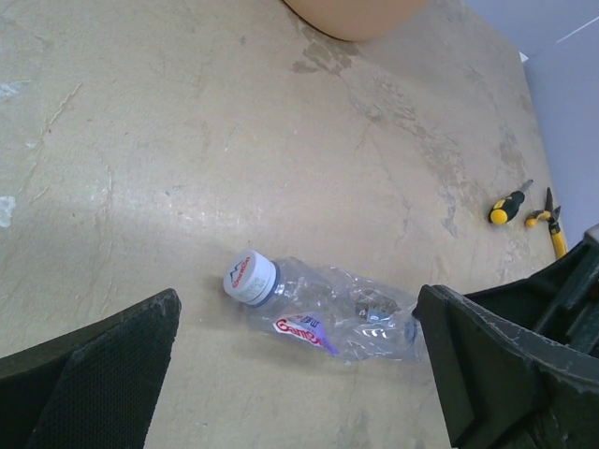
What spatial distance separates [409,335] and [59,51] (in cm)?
33.1

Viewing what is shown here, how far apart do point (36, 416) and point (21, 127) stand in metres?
0.218

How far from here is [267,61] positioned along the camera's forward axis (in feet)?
1.206

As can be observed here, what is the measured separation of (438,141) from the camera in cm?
50.5

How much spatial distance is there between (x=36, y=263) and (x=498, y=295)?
274 mm

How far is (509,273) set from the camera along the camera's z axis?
1.692 ft

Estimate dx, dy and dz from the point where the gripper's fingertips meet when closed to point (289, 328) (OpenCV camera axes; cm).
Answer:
(-0.9, 4.5, 12.3)

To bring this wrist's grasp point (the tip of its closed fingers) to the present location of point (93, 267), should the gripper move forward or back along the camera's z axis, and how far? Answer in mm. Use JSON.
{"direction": "forward", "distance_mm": 90}

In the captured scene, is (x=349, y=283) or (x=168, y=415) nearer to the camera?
(x=168, y=415)

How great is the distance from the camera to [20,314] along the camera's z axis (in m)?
0.213

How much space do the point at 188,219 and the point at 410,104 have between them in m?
0.334

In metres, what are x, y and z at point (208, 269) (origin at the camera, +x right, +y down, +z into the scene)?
(-0.061, 0.031, 0.278)

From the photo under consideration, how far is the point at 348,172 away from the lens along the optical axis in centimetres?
38.9

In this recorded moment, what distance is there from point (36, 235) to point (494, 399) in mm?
236

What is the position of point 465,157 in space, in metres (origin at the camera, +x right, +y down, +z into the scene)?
(0.228, -0.092, 0.536)

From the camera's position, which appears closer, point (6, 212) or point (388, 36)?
point (6, 212)

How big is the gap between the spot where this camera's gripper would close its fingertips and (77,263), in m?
0.154

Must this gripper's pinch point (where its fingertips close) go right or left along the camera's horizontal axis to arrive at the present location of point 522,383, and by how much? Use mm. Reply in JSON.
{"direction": "right", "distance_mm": 41}

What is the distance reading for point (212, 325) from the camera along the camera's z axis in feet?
0.882

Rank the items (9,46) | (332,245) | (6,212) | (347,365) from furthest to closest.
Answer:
(332,245) → (347,365) → (9,46) → (6,212)

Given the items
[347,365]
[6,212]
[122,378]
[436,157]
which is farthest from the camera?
[436,157]

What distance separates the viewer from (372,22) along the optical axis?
407mm

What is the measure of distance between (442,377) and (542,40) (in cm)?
93.6

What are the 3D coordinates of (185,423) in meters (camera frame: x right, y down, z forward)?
(-0.067, 0.118, 0.242)

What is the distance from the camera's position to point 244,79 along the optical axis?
1.132 ft

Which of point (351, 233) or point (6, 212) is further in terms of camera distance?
point (351, 233)

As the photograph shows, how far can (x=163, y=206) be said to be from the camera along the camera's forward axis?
27.3cm
